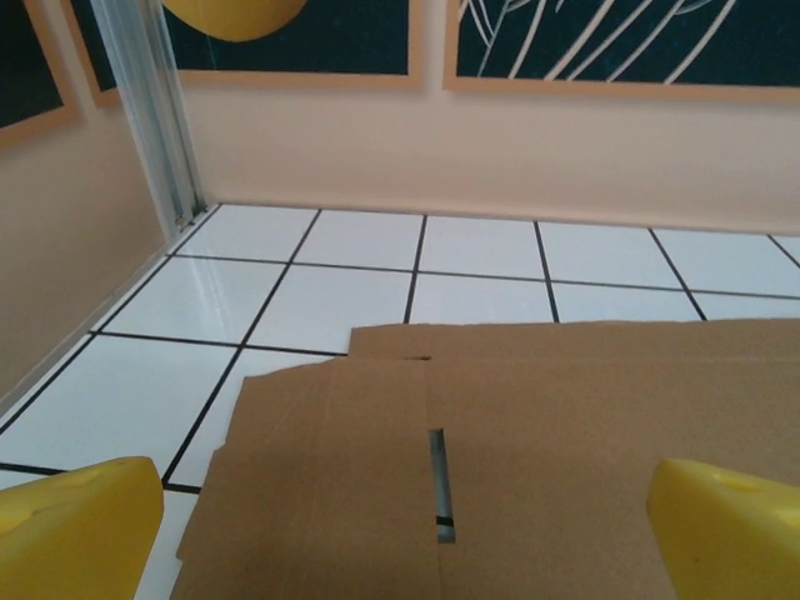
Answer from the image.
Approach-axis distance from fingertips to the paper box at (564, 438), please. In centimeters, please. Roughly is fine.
13 centimeters.
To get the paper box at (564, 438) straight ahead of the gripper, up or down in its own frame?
Move the gripper down.
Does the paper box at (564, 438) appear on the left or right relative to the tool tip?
The answer is right.
